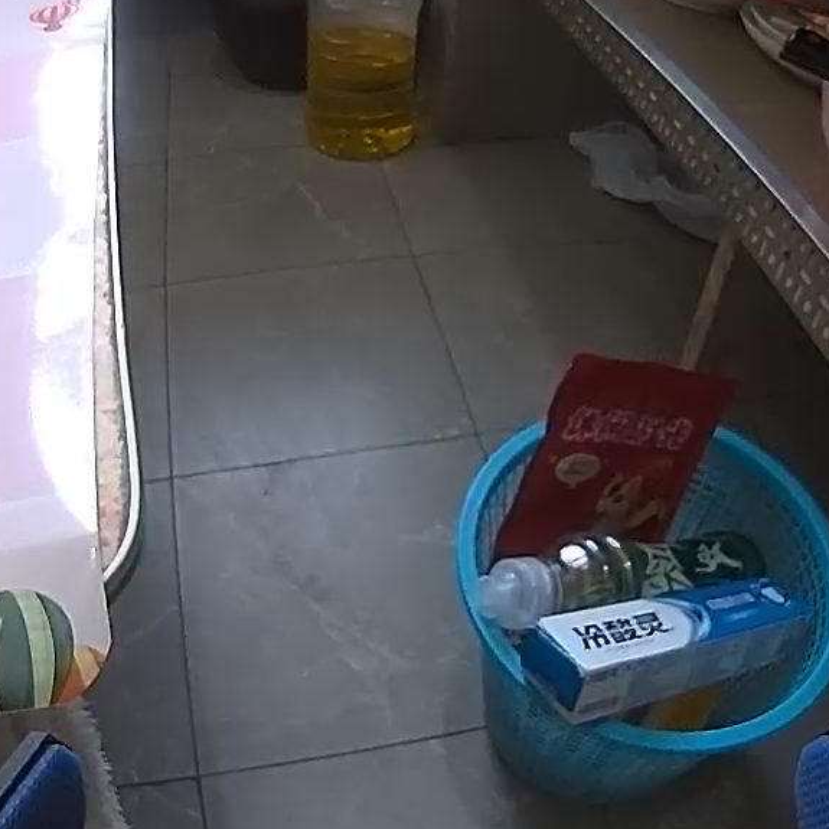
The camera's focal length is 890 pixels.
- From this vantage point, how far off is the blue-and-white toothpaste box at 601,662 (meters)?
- roughly 0.439 meters
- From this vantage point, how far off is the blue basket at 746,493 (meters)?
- roughly 0.608 meters
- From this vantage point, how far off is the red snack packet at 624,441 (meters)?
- roughly 0.554 meters
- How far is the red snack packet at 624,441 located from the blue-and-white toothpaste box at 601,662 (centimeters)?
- roughly 16.8 centimeters
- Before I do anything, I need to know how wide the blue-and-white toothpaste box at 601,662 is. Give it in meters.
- roughly 0.057 meters
